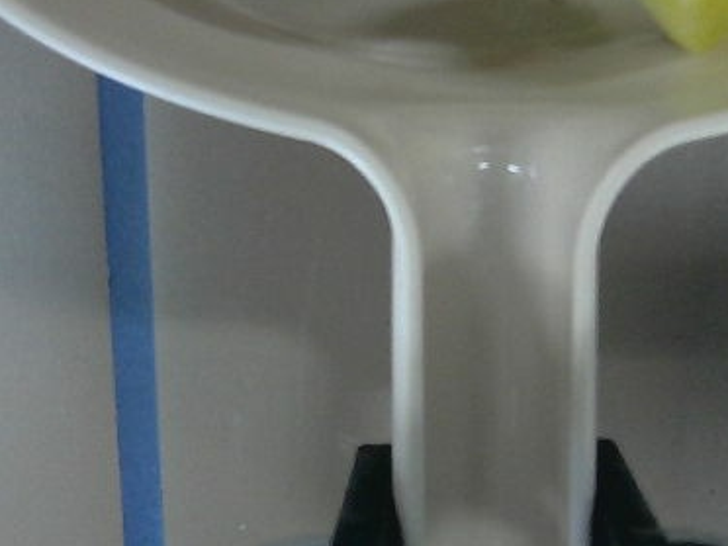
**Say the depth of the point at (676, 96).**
The camera is separated from the point at (676, 96) by 14.4 centimetres.

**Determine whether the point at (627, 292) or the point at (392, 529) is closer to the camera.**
In this photo, of the point at (627, 292) and the point at (392, 529), the one closer to the camera is the point at (392, 529).

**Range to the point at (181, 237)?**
The camera sees the point at (181, 237) at a depth of 20.6 centimetres.

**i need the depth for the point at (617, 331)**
The camera is separated from the point at (617, 331) by 20.6 centimetres.

